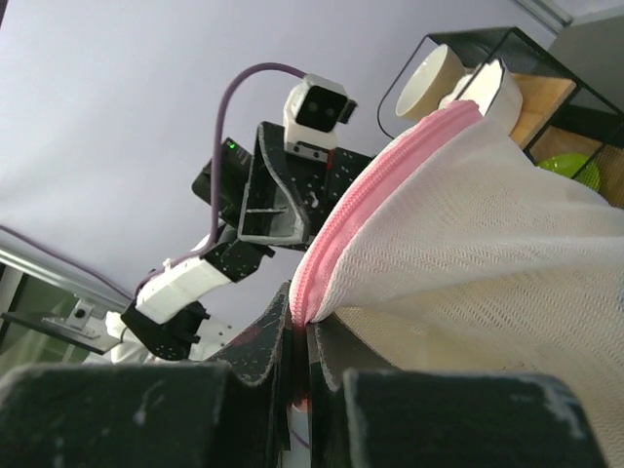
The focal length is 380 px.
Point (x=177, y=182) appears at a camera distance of 0.856 metres.
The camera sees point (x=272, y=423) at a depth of 0.051 metres.
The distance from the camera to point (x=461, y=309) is 0.126 metres.
